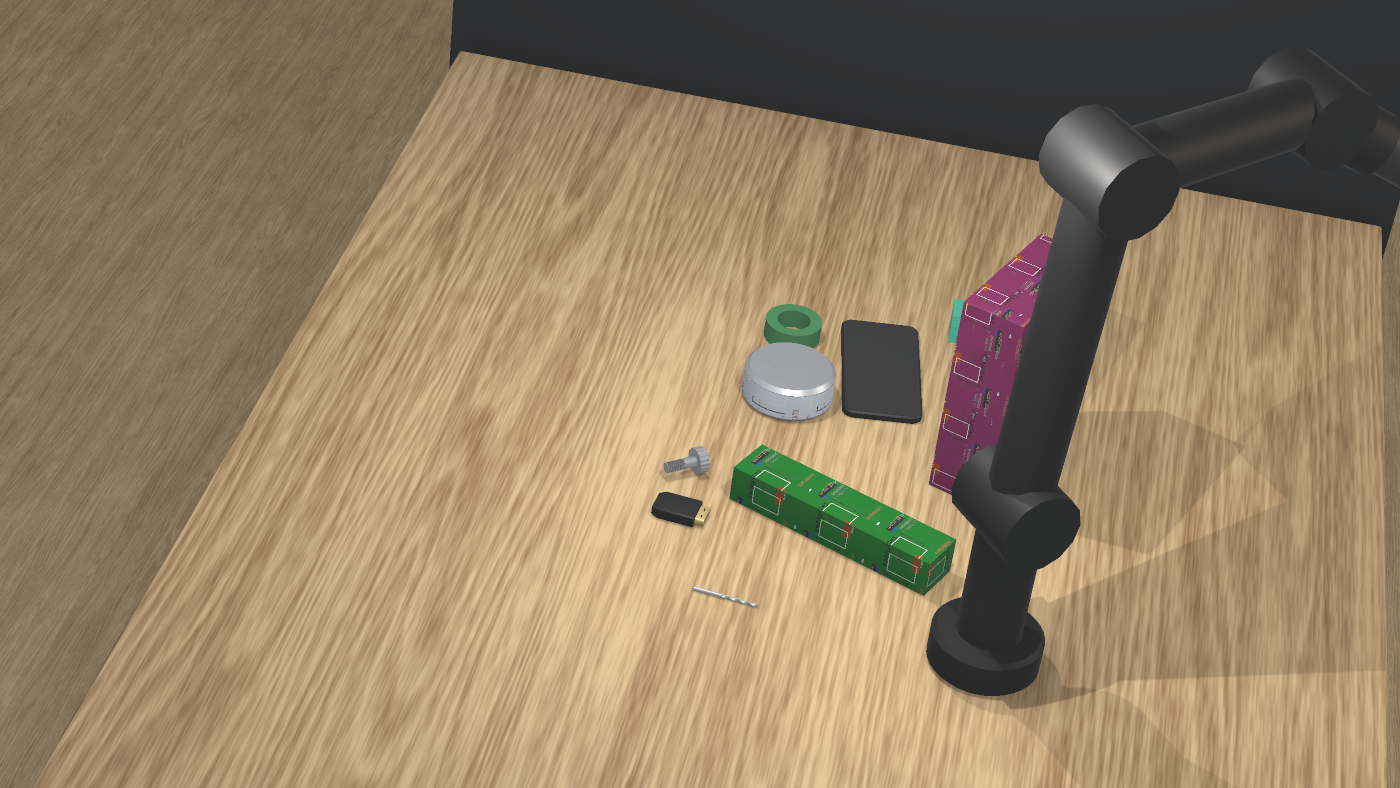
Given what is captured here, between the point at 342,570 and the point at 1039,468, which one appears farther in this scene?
the point at 342,570

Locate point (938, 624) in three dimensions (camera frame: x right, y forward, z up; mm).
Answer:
(196, 2292, -189)

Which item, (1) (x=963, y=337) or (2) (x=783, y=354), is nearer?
(1) (x=963, y=337)

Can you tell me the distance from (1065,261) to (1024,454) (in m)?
0.172

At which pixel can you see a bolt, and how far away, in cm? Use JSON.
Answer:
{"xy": [692, 461], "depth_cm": 247.2}

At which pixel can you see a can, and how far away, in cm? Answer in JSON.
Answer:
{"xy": [788, 381], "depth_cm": 255.4}

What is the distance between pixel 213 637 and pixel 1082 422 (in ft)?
2.802

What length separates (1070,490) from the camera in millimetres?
2523

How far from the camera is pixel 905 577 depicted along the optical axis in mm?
2378

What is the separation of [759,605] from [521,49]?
3.061 feet

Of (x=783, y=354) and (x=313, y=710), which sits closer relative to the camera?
(x=313, y=710)

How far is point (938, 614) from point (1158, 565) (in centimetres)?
25.2

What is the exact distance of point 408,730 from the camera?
2172 millimetres

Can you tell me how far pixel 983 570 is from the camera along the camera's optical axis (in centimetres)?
223.3

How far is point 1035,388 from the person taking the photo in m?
2.131

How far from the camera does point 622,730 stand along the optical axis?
2199mm

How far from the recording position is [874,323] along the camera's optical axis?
2697 millimetres

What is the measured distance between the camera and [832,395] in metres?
2.579

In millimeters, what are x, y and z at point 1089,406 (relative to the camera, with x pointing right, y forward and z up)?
(368, 2635, -12)
